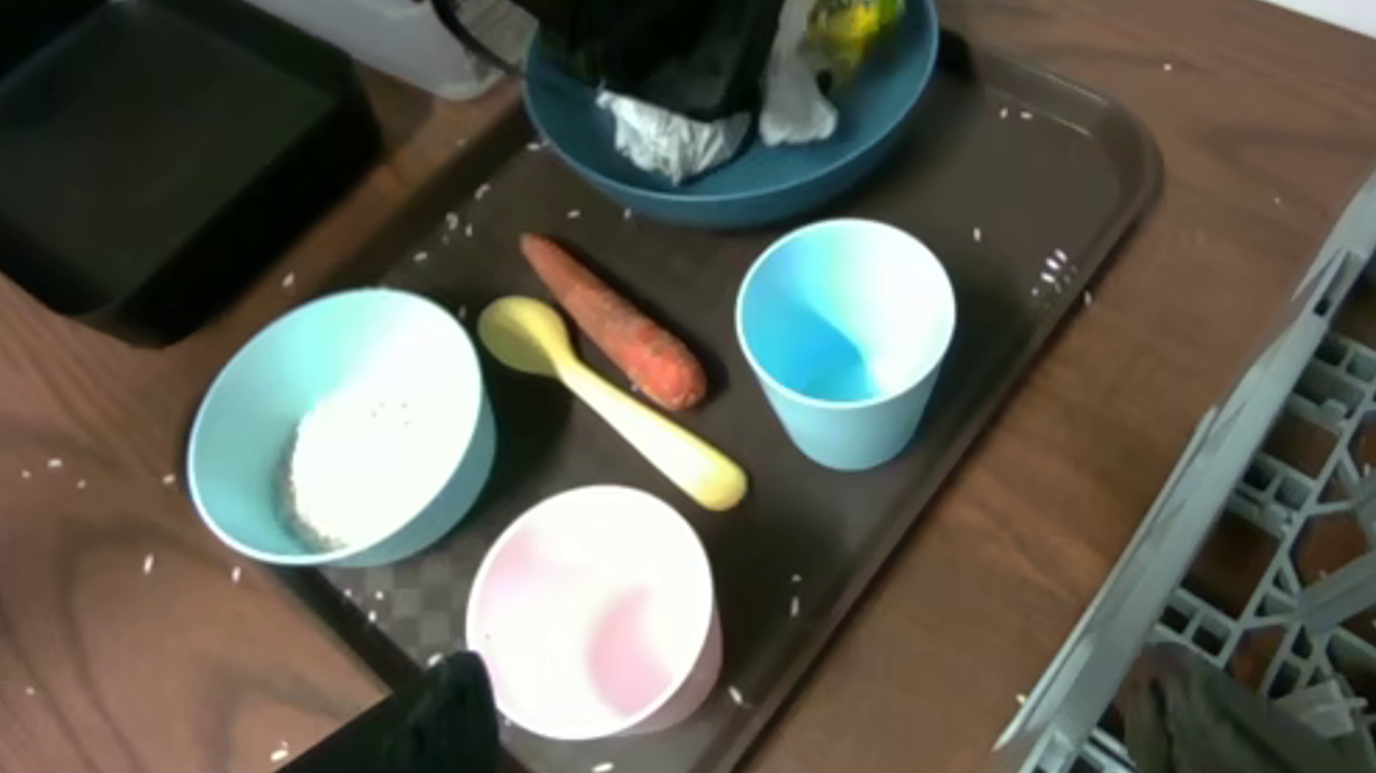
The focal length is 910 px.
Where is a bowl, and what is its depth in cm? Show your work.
Pixel: (369, 353)
Edges: (193, 428), (492, 428)
Size in the image = 492 - 193 = 299 px
True size ≈ 12.4 cm
Depth = focal length · true size / size in the image = 910 · 12.4 / 299 = 37.7 cm
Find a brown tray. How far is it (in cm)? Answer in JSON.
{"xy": [1020, 179], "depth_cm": 43.8}
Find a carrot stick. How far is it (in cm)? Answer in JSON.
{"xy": [643, 347], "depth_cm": 38.4}
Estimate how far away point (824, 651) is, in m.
0.347
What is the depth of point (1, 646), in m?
0.378
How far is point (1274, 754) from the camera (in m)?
0.070
